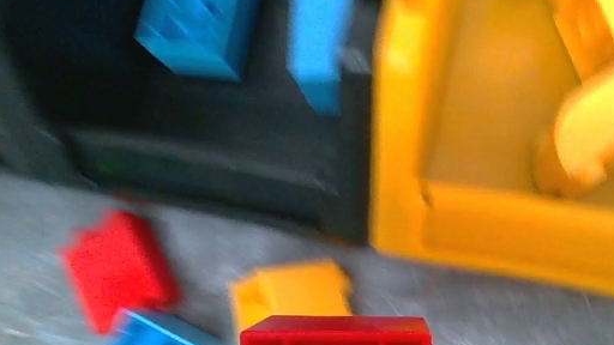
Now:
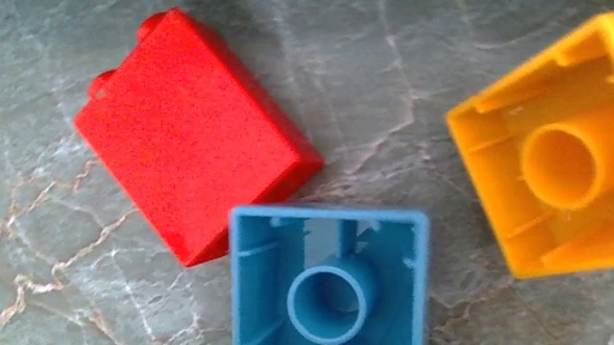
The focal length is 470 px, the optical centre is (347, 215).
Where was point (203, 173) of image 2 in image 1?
[116, 291]
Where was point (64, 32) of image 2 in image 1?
[69, 197]
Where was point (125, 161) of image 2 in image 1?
[81, 277]
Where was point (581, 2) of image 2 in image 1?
[308, 245]
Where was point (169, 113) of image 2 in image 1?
[108, 259]
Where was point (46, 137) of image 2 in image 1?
[43, 248]
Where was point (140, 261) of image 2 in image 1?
[76, 327]
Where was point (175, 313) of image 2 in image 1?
out of view
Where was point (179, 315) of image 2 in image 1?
out of view
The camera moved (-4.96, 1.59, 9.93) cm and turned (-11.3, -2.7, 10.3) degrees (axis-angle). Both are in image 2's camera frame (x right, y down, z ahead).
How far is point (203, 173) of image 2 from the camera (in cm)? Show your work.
Match in image 1: (116, 291)
Lens distortion: small
With the camera's turn undone = (116, 291) rotated by (11.3, 2.7, -10.3) degrees = (155, 234)
Shift in y = 234 - 173 = 61 px
Pixels from centre = 234 - 215 = 19 px
Depth = (focal length * move down - pixels from centre * move ahead) / shift = (470 * 1.59 - 19 * 9.93) / 61 = (747.3 - 188.67) / 61 = 558.63 / 61 = 9.2 cm
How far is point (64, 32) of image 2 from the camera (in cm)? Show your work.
Match in image 1: (69, 197)
Lens distortion: small
With the camera's turn undone = (69, 197) rotated by (11.3, 2.7, -10.3) degrees = (87, 153)
Shift in y = 153 - 32 = 121 px
Pixels from centre = 153 - 215 = -62 px
Depth = (focal length * move down - pixels from centre * move ahead) / shift = (470 * 1.59 - (-62) * 9.93) / 121 = (747.3 - (-615.66)) / 121 = 1362.96 / 121 = 11.3 cm
